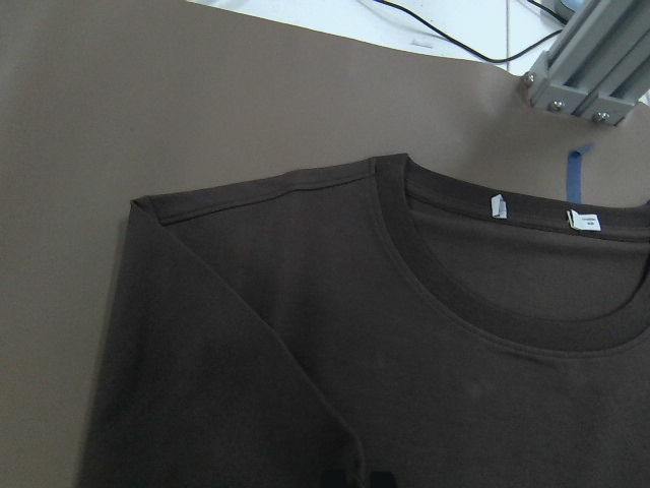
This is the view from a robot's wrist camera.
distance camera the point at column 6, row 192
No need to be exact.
25 cm

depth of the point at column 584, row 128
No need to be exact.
33 cm

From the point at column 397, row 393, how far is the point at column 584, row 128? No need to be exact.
23 cm

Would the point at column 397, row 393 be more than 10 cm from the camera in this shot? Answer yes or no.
Yes

